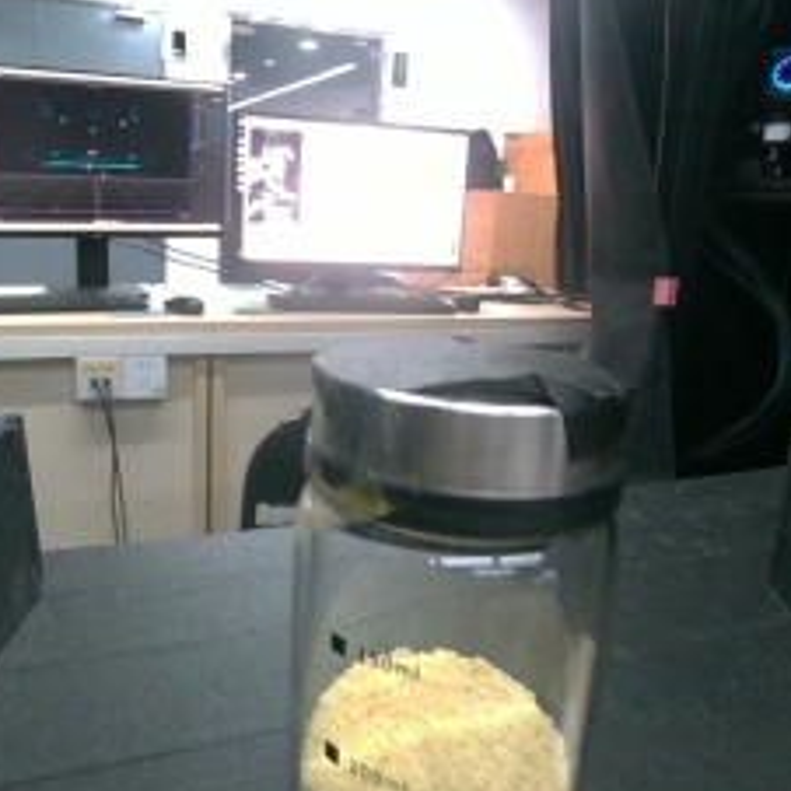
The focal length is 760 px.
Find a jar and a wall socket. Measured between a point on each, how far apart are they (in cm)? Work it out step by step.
Jar: pixel (467, 432), depth ≈ 11.0 cm
Wall socket: pixel (131, 372), depth ≈ 144.5 cm
Gap across the image ≈ 39.5 cm
Depth gap = 144.5 - 11.0 = 133.5 cm
Distance = √(gap across the image² + depth gap²) = √(39.5² + 133.5²) = 139.2 cm
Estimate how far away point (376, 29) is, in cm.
449.4
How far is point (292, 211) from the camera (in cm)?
177.7
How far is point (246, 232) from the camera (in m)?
1.755
